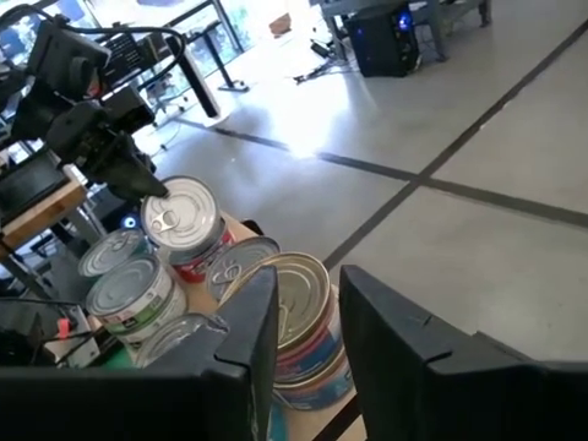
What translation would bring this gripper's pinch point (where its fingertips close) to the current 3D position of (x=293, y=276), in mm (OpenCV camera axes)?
(-7, 22, 180)

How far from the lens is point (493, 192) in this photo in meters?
1.827

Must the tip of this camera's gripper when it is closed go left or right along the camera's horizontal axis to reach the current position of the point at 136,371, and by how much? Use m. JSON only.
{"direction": "left", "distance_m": 0.020}

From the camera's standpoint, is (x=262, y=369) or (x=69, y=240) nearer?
(x=262, y=369)

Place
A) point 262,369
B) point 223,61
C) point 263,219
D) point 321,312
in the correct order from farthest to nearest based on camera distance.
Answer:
point 223,61
point 263,219
point 321,312
point 262,369

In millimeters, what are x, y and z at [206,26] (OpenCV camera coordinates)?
(-1032, -2285, 4630)

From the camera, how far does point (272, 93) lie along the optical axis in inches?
166.40

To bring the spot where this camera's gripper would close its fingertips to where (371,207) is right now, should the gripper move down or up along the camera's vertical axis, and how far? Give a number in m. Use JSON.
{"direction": "up", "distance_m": 0.086}

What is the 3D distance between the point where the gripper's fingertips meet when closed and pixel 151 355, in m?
0.306

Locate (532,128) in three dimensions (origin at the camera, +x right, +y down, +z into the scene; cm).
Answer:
(120.6, -46.9, 205.6)

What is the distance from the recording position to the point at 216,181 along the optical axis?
124.02 inches

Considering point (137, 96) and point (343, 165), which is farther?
point (343, 165)

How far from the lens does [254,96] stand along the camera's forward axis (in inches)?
174.46

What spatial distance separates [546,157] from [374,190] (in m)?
0.809

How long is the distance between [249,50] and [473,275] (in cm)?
434.3

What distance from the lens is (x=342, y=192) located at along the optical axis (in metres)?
2.330

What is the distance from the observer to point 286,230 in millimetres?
2264

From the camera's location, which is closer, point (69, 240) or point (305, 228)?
point (305, 228)

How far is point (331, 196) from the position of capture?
2338 mm

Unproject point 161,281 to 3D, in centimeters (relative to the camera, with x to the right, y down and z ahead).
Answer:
(-13.6, 6.2, 40.4)

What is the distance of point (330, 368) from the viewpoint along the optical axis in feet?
0.885

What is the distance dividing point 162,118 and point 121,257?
4.769 m

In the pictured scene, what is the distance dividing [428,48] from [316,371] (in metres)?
3.455

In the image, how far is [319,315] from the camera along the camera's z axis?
0.828ft

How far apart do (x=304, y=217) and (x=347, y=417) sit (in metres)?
2.008

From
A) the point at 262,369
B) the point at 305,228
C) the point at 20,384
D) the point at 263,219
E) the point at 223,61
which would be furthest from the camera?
the point at 223,61

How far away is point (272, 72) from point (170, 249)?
465.3cm
